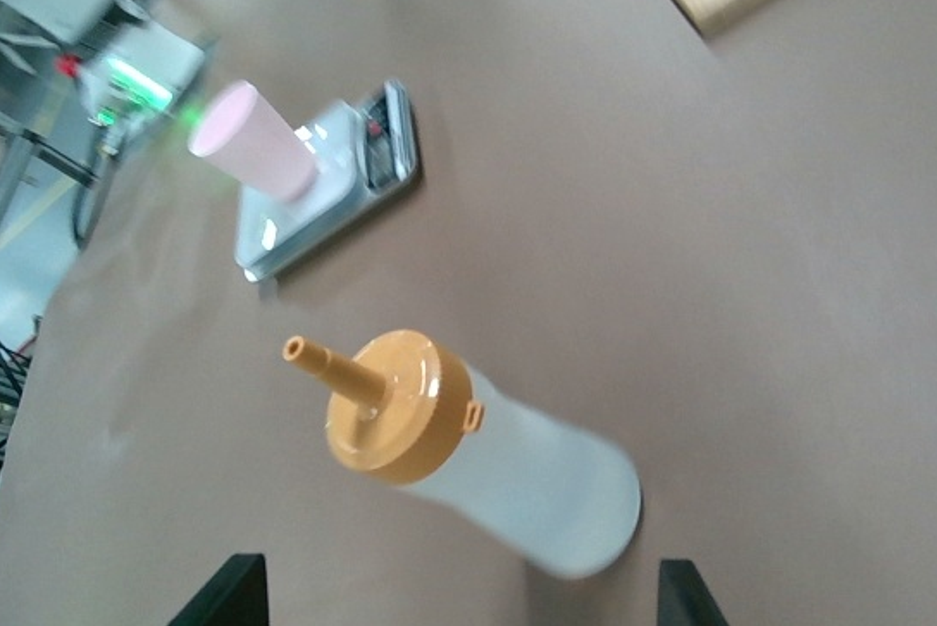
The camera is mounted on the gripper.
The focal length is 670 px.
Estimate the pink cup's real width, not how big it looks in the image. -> About 0.065 m
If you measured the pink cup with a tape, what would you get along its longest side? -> About 0.105 m
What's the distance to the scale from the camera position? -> About 0.612 m
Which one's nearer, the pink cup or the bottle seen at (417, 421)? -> The bottle
